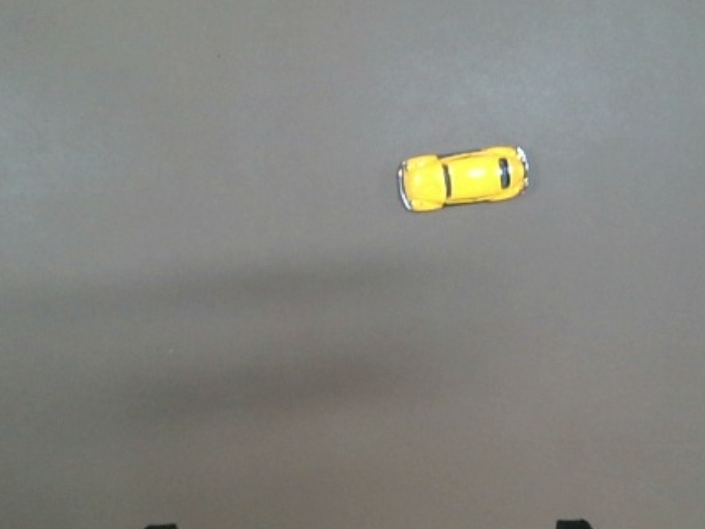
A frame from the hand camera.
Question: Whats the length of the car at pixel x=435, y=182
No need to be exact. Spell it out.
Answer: One hundred thirteen millimetres.

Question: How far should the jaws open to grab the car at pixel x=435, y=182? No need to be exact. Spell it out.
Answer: Forty-three millimetres.

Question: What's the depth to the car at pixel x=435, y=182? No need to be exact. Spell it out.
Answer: Five hundred forty-one millimetres.

